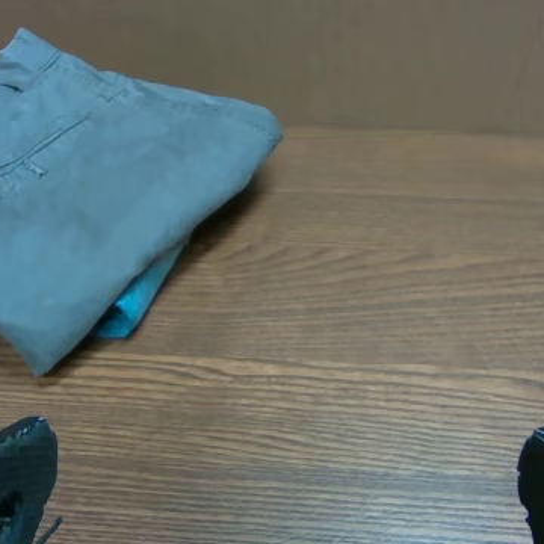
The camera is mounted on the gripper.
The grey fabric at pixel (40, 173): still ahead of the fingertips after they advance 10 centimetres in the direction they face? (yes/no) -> Yes.
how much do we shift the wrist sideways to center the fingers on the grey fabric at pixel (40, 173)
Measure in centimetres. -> 17.5 centimetres left.
